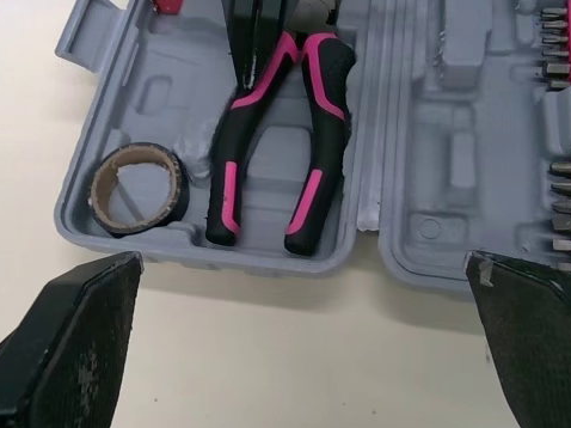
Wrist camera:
Between the black-and-pink pliers at pixel (239, 134) and the spot at (134, 4), the one lying at greater depth is the spot at (134, 4).
From the lens, the spot at (378, 4) is about 0.21 m away.
When the spot at (540, 419) and the tape roll at pixel (137, 185) are compared by distance to the camera, the closer is the spot at (540, 419).
Between the spot at (172, 73) and the spot at (237, 41), the one lying at greater depth is the spot at (172, 73).
The distance from the camera to the spot at (324, 109) is 0.19 m.
The camera is separated from the spot at (364, 146) by 0.18 m.
From the tape roll at pixel (137, 185) to the black-and-pink pliers at pixel (239, 134) it is 0.05 m.
